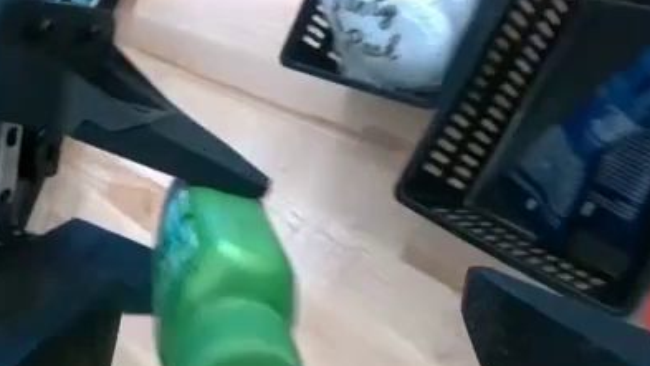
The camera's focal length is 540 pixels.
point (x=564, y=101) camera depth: 11.6 inches
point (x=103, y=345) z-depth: 3.5 inches
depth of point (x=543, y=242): 10.9 inches
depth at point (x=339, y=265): 13.5 inches
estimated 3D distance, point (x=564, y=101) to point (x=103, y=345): 10.5 inches
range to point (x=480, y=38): 10.6 inches
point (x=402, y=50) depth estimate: 11.7 inches
